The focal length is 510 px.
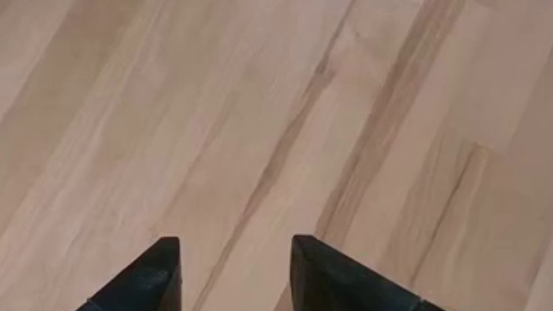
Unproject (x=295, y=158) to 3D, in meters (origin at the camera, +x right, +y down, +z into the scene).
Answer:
(0.011, 0.002, 0.359)

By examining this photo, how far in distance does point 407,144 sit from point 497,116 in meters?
0.066

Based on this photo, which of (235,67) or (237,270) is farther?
(235,67)

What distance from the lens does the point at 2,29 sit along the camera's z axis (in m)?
0.362

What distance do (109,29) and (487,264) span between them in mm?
309

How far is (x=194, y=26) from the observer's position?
1.239 feet

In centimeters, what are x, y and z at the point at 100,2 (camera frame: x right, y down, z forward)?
(-13.4, -11.7, 37.5)

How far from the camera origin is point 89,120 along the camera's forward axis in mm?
351

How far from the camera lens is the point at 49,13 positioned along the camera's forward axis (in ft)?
1.212

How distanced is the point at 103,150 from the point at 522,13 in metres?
0.318

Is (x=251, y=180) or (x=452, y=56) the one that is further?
(x=452, y=56)

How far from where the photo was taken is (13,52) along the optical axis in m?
0.358

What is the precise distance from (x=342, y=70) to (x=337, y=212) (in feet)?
0.337

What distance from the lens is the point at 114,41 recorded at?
36.8 centimetres

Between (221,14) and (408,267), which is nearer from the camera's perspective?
(408,267)

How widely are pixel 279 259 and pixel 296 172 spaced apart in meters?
0.060

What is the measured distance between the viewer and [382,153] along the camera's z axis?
1.201ft

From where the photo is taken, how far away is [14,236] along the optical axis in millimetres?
325

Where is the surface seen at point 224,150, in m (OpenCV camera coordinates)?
(-0.037, -0.003, 0.356)

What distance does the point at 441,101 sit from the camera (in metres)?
0.380

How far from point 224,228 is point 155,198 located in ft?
0.170
